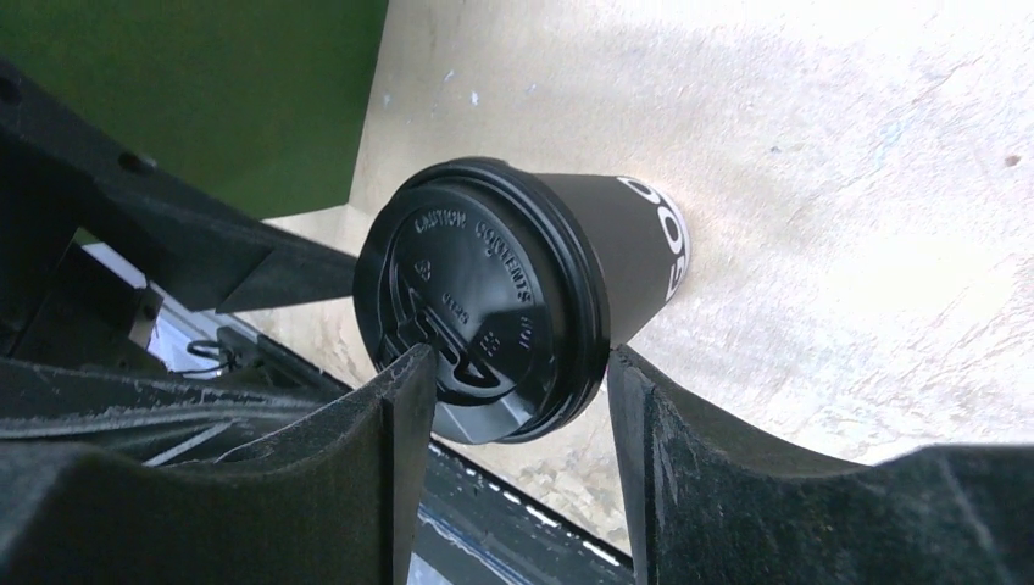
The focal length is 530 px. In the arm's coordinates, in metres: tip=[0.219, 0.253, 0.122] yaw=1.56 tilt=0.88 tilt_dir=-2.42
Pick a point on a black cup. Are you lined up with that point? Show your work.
Black cup: pixel (522, 265)
Going straight down, the gripper lands at: (521, 355)
Gap right in the picture ≈ 0.004 m
Gap up in the picture ≈ 0.027 m
Picture right, in the arm's axes = (cos(yaw), sin(yaw)) = (cos(1.56), sin(1.56)) = (0.011, 1.000)
Picture up, in the arm's axes = (-sin(yaw), cos(yaw)) = (-1.000, 0.011)
Move = gap right · picture right + gap up · picture up = 0.004 · (0.011, 1.000) + 0.027 · (-1.000, 0.011) = (-0.027, 0.004) m
Target = tip + move = (0.219, 0.253) + (-0.027, 0.004) = (0.192, 0.257) m
Distance to move = √((-0.027)² + 0.004²) = 0.027 m
Lined up (within 0.02 m)? 0.027 ≥ 0.02, so no
